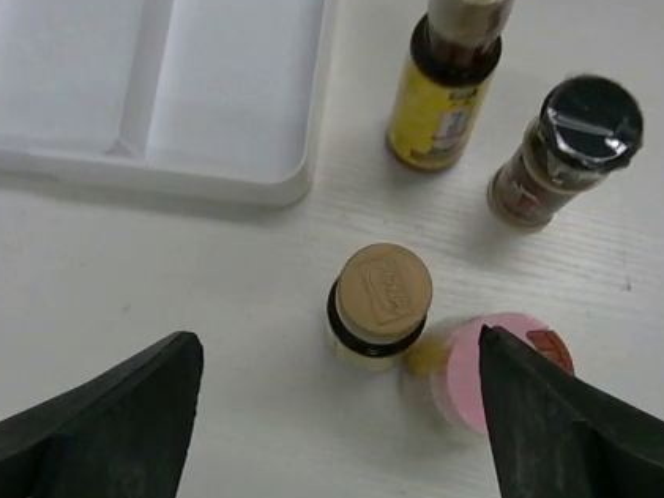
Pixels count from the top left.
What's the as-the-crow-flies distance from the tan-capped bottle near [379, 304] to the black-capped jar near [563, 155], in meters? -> 0.110 m
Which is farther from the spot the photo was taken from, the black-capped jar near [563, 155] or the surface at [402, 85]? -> the surface at [402, 85]
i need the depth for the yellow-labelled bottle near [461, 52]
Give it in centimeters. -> 23.0 cm
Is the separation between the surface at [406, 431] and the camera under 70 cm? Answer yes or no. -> yes
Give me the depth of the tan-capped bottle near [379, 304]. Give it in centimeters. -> 17.5 cm
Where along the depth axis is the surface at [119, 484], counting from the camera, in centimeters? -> 10.0 cm
